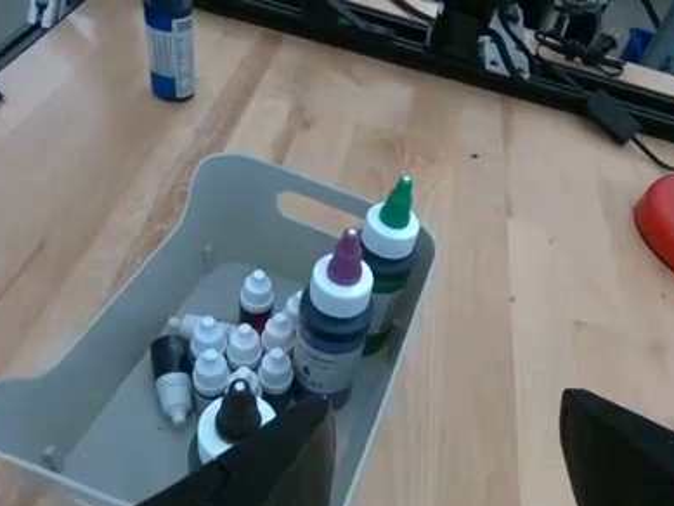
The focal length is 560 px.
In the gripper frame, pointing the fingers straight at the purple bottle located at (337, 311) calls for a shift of 1.5 inches to the left and 1.2 inches down.
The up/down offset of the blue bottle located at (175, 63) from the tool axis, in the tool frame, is 3.5 inches up.
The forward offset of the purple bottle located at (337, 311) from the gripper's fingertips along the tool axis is 5.5 inches.
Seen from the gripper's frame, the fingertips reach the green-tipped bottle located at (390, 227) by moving 0.5 inches to the left, 0.1 inches up and 6.7 inches forward.
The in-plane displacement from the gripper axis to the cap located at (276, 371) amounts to 2.7 inches to the left and 2.6 inches down.
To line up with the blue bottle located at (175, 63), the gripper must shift left.
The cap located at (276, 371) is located 7.1 inches from the end effector's fingertips.
